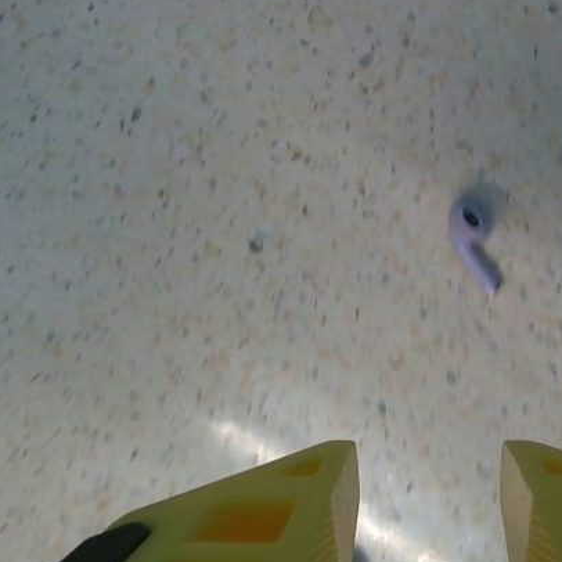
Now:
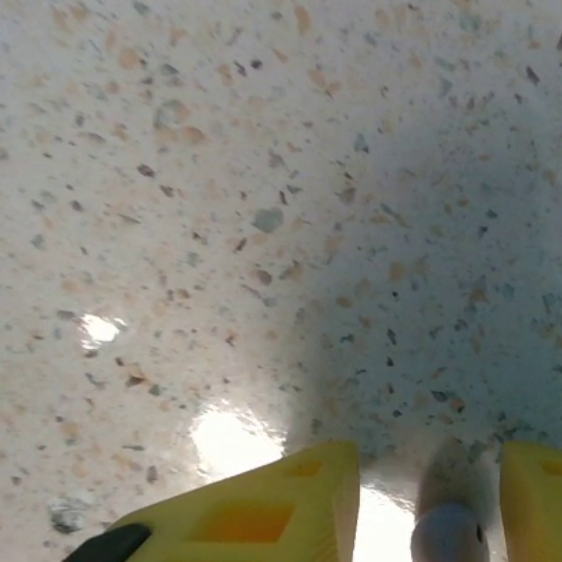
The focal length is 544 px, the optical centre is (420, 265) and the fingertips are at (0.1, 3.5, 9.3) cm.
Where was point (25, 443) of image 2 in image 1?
[237, 200]
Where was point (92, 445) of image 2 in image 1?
[272, 197]
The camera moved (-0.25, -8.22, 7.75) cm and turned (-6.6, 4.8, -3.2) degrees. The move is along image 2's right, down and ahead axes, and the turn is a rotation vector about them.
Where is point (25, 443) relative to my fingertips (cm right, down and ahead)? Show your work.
In image 1: (237, 200)
Lens distortion: small
With the camera's turn undone = (237, 200) rotated by (6.6, -4.8, 3.2) degrees = (186, 120)
Parallax in y = 120 - 443 = -323 px
Pixels from centre = 120 - 265 = -145 px
Depth = (focal length * move down - pixels from centre * move ahead) / parallax = (544 * (-8.22) - (-145) * 7.75) / (-323) = (-4471.68 - (-1123.75)) / (-323) = -3347.93 / (-323) = 10.4 cm
Right of the camera ≈ -7.7 cm
Down from the camera ≈ 3.5 cm
From the fingertips = (right, down, depth) - fingertips = (-7.7, 3.5, 10.4) - (0.1, 3.5, 9.3) = (-7.8, 0.0, 1.1) cm
Is that point where the fingertips would close? no
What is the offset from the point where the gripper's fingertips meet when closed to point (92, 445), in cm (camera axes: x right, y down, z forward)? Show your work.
In image 1: (272, 197)
Lens distortion: small
With the camera's turn undone = (272, 197) rotated by (6.6, -4.8, 3.2) degrees = (224, 119)
Parallax in y = 119 - 445 = -326 px
Pixels from centre = 119 - 265 = -146 px
Depth = (focal length * move down - pixels from centre * move ahead) / parallax = (544 * (-8.22) - (-146) * 7.75) / (-326) = (-4471.68 - (-1131.5)) / (-326) = -3340.18 / (-326) = 10.2 cm
Right of the camera = (x - centre x) * depth / focal length = (92 - 420) * 10.2 / 544 = -6.1 cm
Down from the camera = (y - centre y) * depth / focal length = (445 - 265) * 10.2 / 544 = 3.4 cm
From the fingertips = (right, down, depth) - fingertips = (-6.1, 3.4, 10.2) - (0.1, 3.5, 9.3) = (-6.2, -0.1, 0.9) cm
Is that point where the fingertips would close? no
